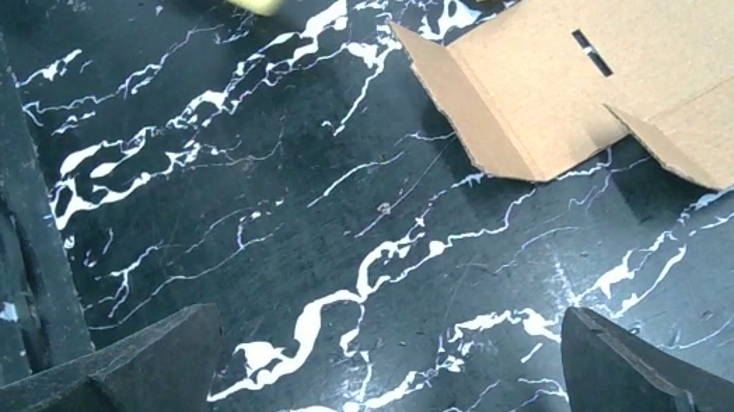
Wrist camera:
In a left-to-right scan of the image, is the paper box at (719, 32) met after or before the midpoint? after
Is the paper box at (719, 32) closer to the image's left edge than to its right edge? no
